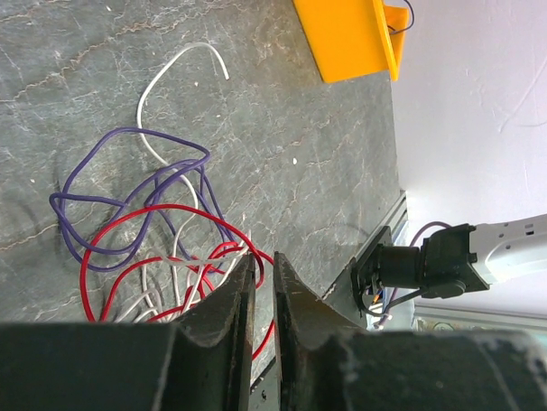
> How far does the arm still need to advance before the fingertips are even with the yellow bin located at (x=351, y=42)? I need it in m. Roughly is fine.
0.27
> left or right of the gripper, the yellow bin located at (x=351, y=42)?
right
